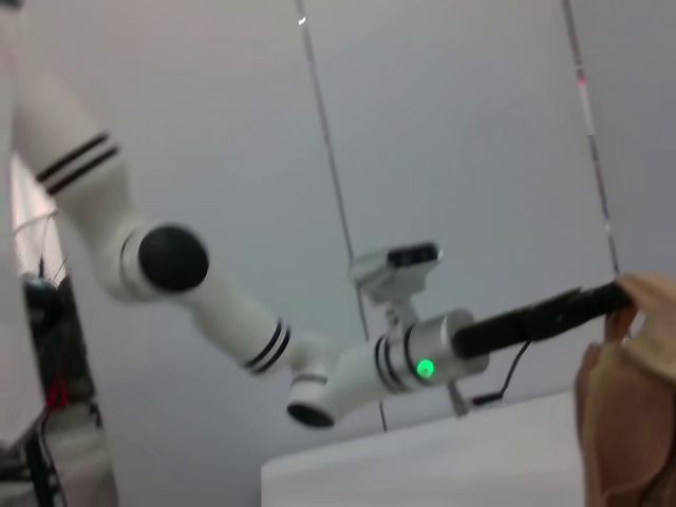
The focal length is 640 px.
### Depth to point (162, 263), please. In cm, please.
51.4 cm

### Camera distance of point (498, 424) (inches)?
34.7 in

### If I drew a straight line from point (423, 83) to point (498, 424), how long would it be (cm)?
49.7 cm

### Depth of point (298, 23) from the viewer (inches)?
36.2 in

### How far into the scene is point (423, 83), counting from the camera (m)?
0.944 m

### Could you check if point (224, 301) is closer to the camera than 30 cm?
No

